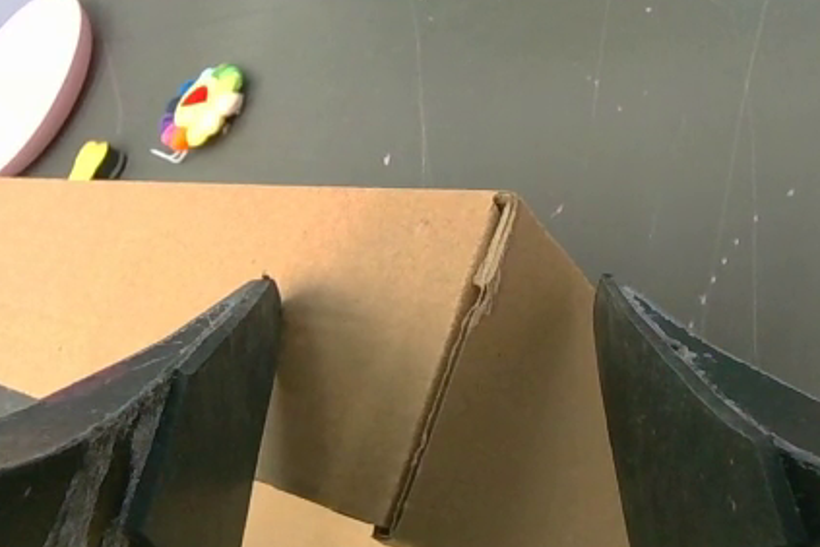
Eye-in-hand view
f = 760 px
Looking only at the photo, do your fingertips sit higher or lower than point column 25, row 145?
lower

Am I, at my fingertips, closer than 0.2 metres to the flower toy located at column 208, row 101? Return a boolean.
false

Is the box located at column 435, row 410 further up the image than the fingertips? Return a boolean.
false

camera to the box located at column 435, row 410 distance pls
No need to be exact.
0.12 metres

